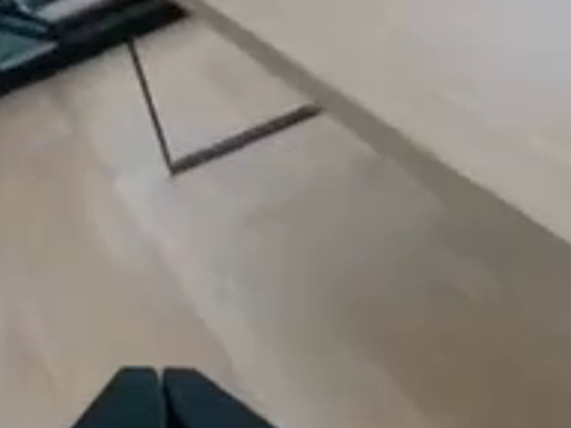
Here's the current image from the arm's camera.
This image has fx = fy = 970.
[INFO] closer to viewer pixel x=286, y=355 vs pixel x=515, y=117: Pixel x=515, y=117.
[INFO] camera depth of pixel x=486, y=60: 0.257m.
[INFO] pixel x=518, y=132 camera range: 0.225m.
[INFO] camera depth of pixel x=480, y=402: 0.365m.
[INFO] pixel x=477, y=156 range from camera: 0.221m.
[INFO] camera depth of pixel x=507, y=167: 0.215m.
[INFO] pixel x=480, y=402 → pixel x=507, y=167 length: 0.170m.
